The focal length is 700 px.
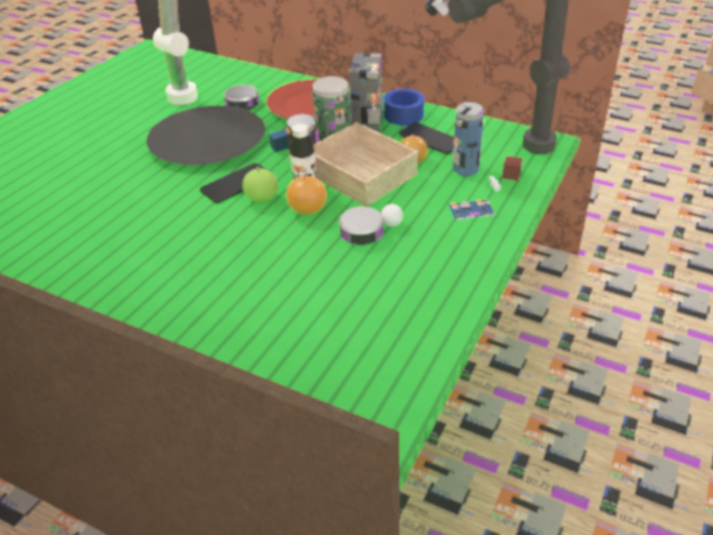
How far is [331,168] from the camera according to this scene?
4.771ft

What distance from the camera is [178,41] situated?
1.685m

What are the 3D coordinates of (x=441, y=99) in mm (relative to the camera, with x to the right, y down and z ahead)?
(259, -514, 2097)

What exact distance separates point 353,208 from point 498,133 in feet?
1.568

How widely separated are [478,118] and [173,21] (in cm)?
77.6

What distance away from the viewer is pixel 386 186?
145.2 centimetres

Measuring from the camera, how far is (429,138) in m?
1.609

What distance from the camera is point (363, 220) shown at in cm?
133.9

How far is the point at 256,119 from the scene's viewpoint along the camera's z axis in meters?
1.684

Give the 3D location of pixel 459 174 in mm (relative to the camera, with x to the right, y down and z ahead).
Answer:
(223, -203, 1499)

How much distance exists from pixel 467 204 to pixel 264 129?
1.738ft

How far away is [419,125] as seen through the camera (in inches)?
65.25

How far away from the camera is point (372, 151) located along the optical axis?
1.578 meters
